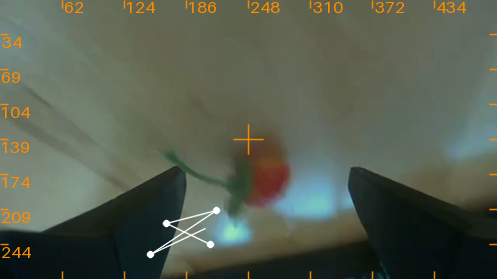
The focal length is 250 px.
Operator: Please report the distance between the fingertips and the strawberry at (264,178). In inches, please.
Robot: About 0.2 inches
